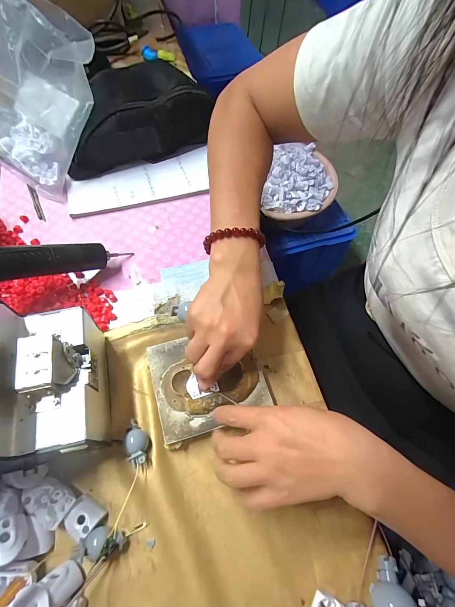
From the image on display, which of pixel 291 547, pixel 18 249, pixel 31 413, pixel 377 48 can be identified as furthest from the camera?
pixel 18 249

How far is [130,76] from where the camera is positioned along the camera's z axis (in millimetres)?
491

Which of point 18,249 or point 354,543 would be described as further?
point 18,249

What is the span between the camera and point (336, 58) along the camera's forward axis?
0.781 feet

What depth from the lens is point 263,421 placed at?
0.24 m

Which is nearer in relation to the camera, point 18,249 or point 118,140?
point 18,249

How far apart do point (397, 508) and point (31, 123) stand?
69.4 centimetres

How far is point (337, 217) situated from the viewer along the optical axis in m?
1.02

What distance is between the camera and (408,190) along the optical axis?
23.9cm

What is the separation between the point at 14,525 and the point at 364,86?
18.02 inches

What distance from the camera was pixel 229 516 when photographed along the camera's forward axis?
0.972ft

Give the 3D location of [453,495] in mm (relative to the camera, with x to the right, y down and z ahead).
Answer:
(158, 134, 213)

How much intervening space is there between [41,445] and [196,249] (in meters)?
0.29

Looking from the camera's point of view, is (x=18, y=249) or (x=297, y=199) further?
(x=297, y=199)

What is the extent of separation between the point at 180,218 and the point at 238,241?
7.72 inches

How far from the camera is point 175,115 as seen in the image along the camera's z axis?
0.49 metres

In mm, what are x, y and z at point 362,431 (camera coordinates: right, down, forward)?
(103, 98, 232)

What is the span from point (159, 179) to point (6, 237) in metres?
0.24

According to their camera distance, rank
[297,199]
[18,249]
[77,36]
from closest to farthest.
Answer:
[18,249] < [77,36] < [297,199]

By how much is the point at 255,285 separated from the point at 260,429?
0.13 metres

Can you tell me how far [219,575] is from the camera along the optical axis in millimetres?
273

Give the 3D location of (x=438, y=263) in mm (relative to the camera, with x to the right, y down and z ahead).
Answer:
(157, -30, 226)

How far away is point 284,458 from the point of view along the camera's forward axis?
22.6cm
